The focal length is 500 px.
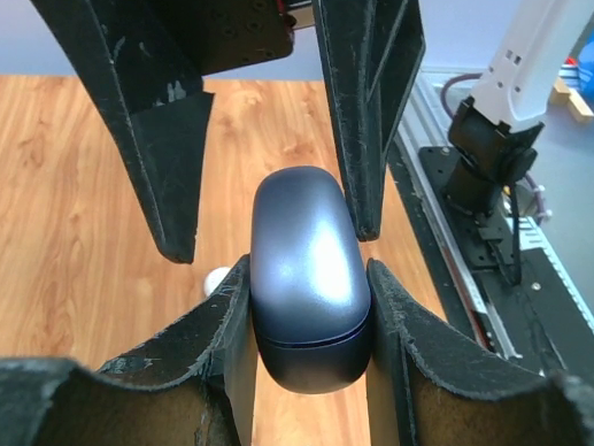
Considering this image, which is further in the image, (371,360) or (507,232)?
(507,232)

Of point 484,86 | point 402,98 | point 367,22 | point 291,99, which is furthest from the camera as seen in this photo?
point 291,99

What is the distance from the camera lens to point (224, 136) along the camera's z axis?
25.51 inches

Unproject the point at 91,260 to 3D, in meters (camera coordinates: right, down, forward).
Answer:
(-0.203, 0.037, 0.501)

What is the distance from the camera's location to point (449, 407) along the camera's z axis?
0.054 meters

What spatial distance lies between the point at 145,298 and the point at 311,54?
0.473 m

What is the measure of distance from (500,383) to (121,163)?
585mm

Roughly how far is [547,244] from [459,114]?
201 mm

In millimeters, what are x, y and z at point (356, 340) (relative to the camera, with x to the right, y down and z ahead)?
(13, 25, 106)

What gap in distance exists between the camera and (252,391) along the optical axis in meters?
0.119

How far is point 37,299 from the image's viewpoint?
1.531 ft

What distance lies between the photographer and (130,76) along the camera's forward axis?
0.472 feet

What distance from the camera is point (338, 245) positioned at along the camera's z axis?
0.115 metres

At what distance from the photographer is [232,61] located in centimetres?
18.4

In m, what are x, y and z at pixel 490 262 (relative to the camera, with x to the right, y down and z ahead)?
(0.216, 0.044, 0.547)

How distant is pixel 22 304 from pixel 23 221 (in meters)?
0.102

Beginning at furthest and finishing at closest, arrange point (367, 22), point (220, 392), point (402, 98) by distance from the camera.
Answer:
point (402, 98) → point (367, 22) → point (220, 392)

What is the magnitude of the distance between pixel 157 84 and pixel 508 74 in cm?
39.5

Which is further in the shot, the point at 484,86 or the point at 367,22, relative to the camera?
the point at 484,86

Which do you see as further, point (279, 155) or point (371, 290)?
point (279, 155)

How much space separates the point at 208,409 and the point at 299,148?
1.929ft

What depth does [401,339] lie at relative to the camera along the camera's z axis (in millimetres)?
87

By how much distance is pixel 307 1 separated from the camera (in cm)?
16.7
